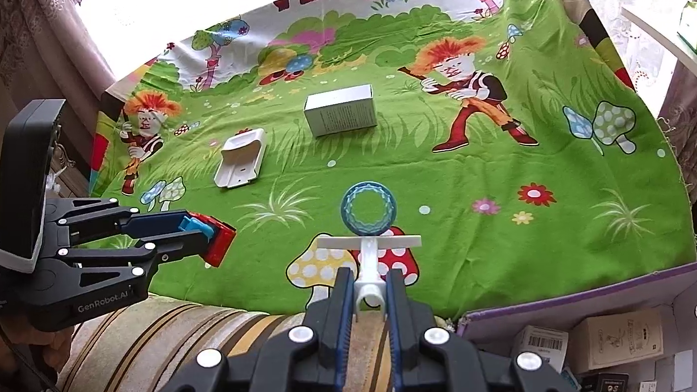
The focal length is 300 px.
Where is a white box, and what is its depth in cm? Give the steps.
Pixel: (341, 109)
Endpoints: (305, 118), (374, 104)
Size in the image = sqrt((374 - 305)^2 + (118 - 104)^2) = 70 px
Real size ≈ 8.5 cm
Distance from the camera = focal length * real size / size in the image = 300 * 8.5 / 70 = 36.4 cm
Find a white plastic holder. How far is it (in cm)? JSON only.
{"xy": [241, 159], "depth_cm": 37.7}
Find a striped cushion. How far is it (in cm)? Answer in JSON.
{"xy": [169, 359], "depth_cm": 14.4}
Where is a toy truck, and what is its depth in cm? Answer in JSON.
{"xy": [214, 236], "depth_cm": 21.1}
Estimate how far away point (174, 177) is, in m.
0.401
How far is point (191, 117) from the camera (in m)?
0.532
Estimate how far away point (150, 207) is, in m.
0.372
